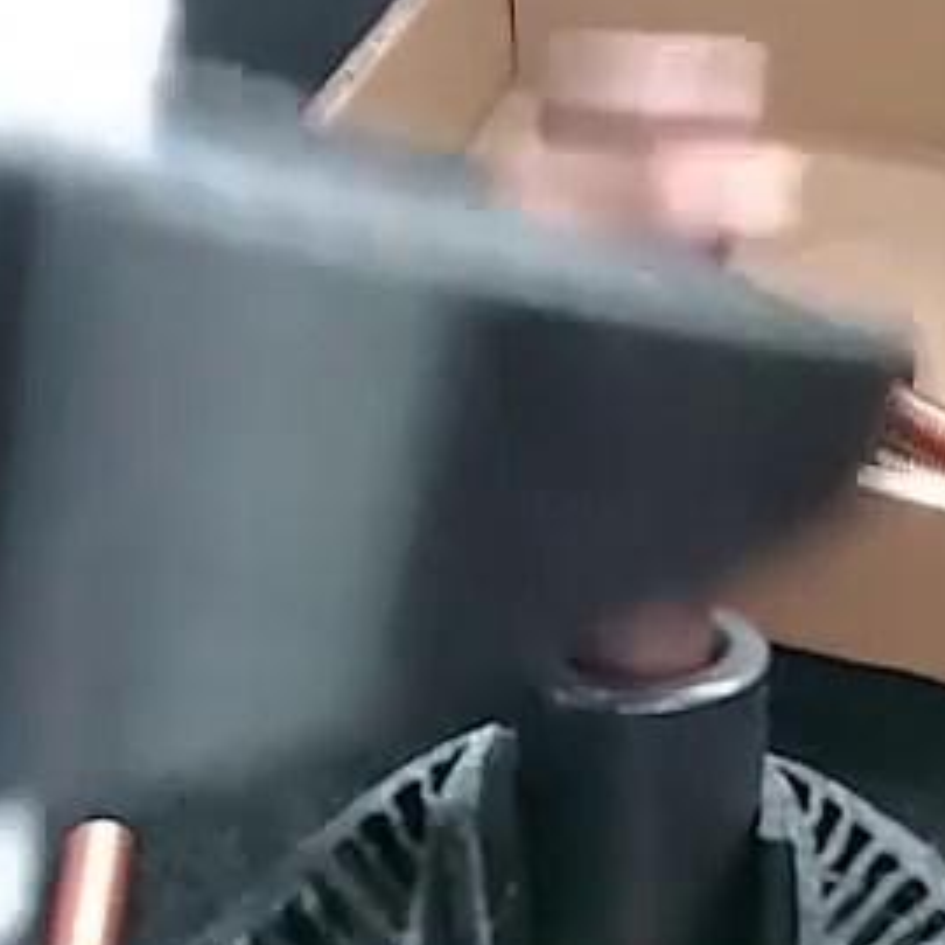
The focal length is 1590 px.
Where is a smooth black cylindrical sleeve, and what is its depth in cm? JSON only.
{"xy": [638, 932], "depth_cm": 11.7}
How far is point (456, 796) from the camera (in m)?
0.118
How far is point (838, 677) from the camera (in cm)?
24.4
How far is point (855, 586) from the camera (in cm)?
23.1
